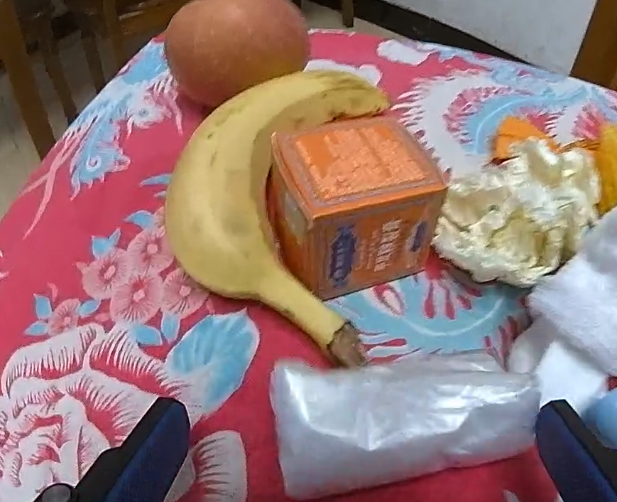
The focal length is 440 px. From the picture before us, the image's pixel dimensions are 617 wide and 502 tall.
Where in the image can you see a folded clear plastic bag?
(402, 419)

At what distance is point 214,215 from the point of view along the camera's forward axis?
0.475ft

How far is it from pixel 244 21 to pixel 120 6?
0.858 metres

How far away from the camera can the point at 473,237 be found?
5.79 inches

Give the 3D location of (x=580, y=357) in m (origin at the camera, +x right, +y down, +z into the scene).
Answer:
(0.081, 0.031, 0.110)

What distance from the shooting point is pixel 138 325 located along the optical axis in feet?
0.492

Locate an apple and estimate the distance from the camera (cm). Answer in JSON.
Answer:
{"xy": [238, 40], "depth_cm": 19.0}

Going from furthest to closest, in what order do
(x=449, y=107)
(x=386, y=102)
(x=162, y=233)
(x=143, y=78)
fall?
(x=143, y=78) > (x=449, y=107) > (x=386, y=102) > (x=162, y=233)

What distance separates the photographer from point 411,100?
0.248m

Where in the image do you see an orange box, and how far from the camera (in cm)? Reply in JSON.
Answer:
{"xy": [361, 206], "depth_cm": 12.6}

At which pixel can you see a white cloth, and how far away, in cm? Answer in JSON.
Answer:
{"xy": [603, 293], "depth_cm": 10.8}

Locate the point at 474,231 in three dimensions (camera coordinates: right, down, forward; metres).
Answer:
(0.059, -0.007, 0.148)

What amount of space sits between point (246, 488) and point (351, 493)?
0.031 metres

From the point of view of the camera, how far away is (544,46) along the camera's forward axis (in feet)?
3.934

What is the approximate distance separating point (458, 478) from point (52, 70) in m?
1.397

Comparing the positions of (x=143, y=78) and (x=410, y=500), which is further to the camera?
(x=143, y=78)

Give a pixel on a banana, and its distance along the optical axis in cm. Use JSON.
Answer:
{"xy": [221, 206], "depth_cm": 14.7}

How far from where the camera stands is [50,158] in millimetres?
217

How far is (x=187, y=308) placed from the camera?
0.155 m

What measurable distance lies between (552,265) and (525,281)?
11 mm

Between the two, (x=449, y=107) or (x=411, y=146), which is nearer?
(x=411, y=146)

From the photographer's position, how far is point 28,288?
0.160m
